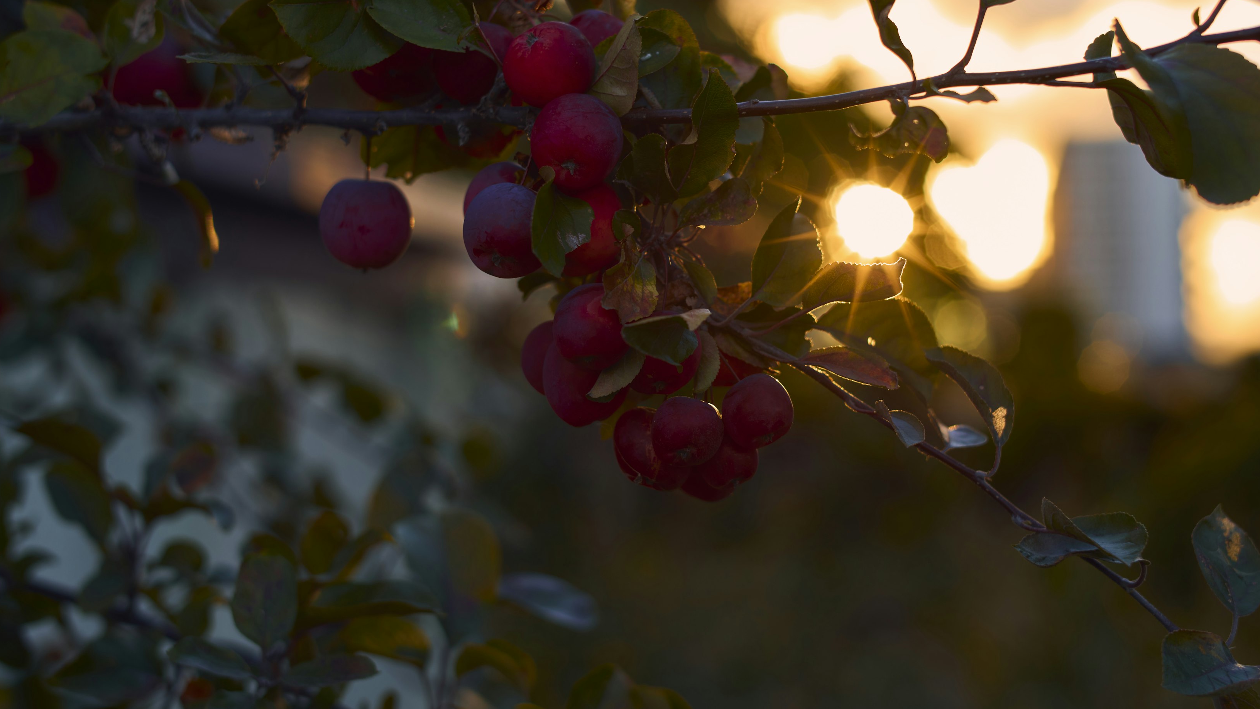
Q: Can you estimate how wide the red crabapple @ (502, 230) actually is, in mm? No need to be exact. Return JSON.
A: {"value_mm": 24}
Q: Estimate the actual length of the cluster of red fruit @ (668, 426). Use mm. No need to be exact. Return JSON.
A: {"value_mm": 67}
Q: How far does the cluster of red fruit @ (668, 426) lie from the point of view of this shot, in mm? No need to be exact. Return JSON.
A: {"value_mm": 281}
